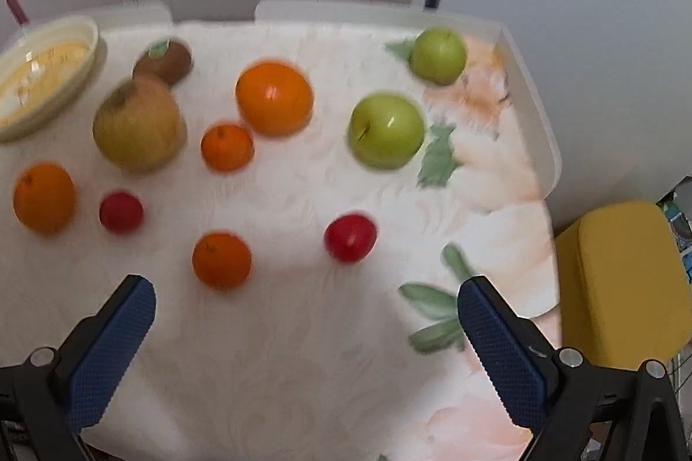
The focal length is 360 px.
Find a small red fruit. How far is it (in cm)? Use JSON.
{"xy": [350, 237], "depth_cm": 20.6}
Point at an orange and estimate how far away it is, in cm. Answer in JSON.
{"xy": [273, 92], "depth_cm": 24.8}
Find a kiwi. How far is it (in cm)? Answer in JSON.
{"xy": [169, 60], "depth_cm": 29.6}
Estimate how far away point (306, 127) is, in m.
0.283
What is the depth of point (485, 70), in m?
0.318
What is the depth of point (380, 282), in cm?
21.2
